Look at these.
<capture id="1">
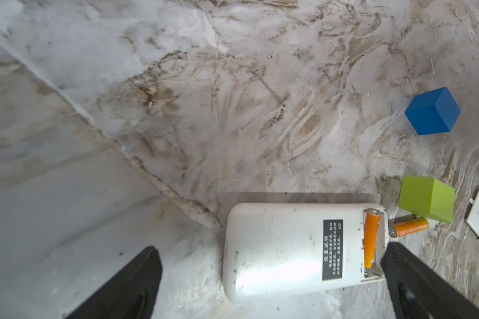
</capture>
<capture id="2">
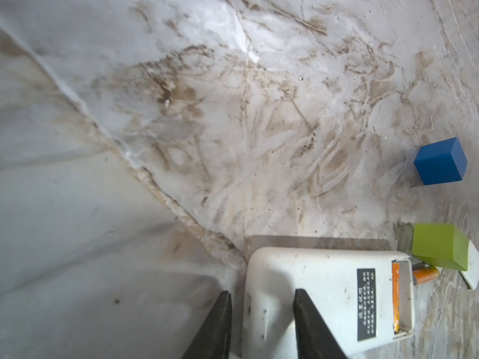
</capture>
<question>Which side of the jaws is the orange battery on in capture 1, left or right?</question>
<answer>right</answer>
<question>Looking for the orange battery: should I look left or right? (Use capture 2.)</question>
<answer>right</answer>
